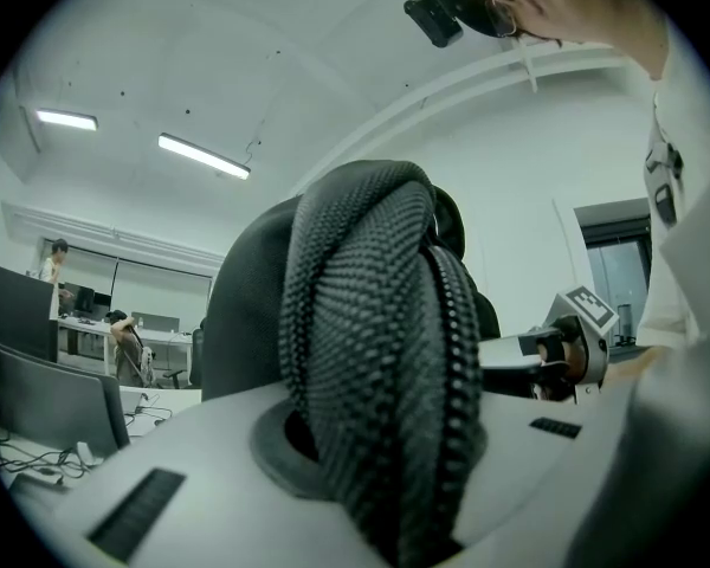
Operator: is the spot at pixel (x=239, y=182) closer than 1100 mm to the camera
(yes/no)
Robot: No
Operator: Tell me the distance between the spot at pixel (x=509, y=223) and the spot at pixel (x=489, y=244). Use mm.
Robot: 190 mm
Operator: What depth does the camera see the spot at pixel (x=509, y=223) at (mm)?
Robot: 858 mm
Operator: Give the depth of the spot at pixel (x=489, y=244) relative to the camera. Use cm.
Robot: 94.0 cm
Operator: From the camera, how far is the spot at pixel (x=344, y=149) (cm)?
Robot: 145.6 cm
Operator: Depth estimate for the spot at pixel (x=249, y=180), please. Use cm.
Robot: 235.5 cm
